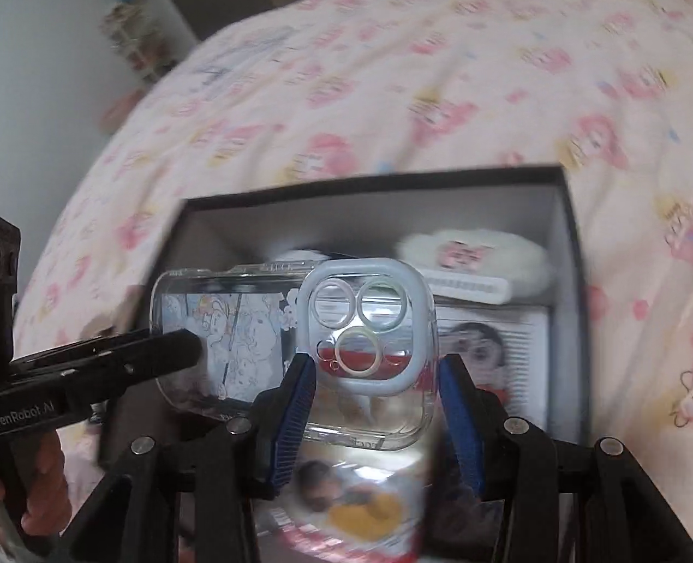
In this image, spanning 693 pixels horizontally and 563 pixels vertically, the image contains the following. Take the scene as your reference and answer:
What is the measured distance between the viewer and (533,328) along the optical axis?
0.595 feet

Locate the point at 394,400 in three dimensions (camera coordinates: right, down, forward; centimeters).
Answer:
(1.7, 4.4, 11.8)

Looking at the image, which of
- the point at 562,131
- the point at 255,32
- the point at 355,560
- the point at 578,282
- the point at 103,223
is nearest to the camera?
the point at 578,282

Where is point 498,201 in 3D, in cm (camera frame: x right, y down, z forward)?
(9.0, -4.8, 18.2)

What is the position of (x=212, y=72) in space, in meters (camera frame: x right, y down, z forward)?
(-0.391, -0.581, 0.761)

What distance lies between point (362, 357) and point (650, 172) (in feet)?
1.036

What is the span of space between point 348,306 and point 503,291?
0.095 m

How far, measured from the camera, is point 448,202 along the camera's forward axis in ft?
0.641

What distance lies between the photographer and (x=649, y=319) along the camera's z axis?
164 millimetres

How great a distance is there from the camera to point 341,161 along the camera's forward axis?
355 mm

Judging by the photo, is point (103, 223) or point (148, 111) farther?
point (148, 111)

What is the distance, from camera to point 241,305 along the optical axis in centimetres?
15.0

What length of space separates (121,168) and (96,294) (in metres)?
0.291

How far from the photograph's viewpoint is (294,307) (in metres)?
0.140

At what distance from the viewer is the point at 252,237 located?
0.948 feet

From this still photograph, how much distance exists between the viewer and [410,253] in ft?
0.731

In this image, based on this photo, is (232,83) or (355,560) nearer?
(355,560)

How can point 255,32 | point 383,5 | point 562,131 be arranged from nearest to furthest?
1. point 562,131
2. point 383,5
3. point 255,32

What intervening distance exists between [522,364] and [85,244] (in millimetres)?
754

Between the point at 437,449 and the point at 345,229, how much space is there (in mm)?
163

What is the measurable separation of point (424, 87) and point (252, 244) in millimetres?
291

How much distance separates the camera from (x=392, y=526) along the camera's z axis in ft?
0.506

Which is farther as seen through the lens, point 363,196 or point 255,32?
point 255,32
